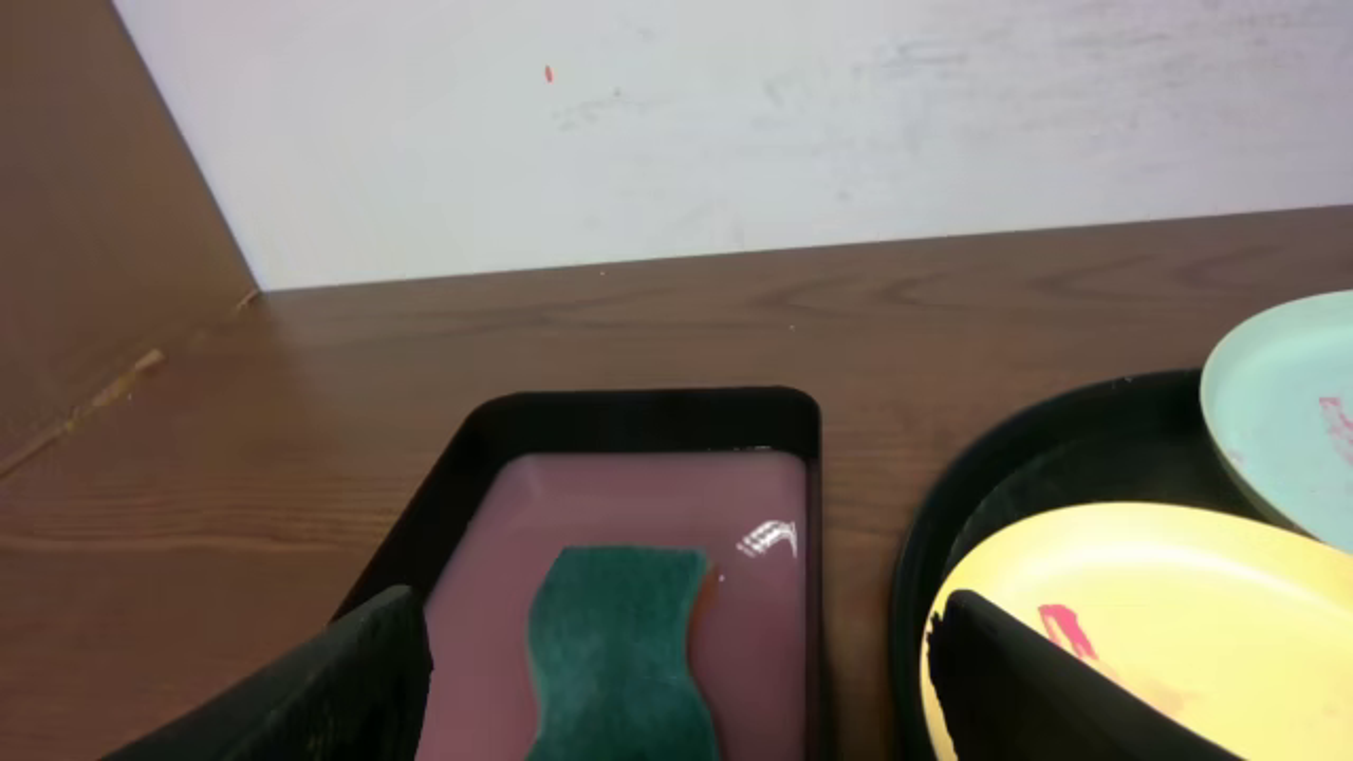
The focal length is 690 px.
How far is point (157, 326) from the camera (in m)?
0.58
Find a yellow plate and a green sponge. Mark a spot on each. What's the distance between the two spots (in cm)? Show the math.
Yellow plate: at (1191, 599), depth ≈ 25.8 cm
Green sponge: at (618, 696), depth ≈ 23.3 cm
Gap across the image ≈ 21.6 cm
Depth gap = 25.8 - 23.3 = 2.5 cm
Straight-line distance = √(gap across the image² + depth gap²) = √(21.6² + 2.5²) = 21.7 cm
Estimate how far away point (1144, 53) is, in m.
0.48
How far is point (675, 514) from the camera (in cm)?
34.2
